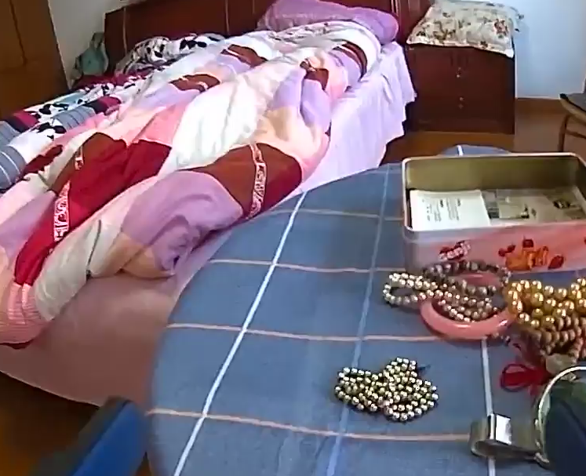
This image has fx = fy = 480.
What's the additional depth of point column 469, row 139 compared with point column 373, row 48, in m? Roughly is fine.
Measured from the camera, point column 469, row 139 sits behind point column 373, row 48 by 0.4 meters.
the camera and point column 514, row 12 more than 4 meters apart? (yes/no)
No.
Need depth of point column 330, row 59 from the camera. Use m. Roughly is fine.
From the lens, point column 330, row 59 is about 1.4 meters away.
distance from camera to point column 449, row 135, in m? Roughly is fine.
Measured from the camera, point column 449, row 135 is 2.2 meters away.
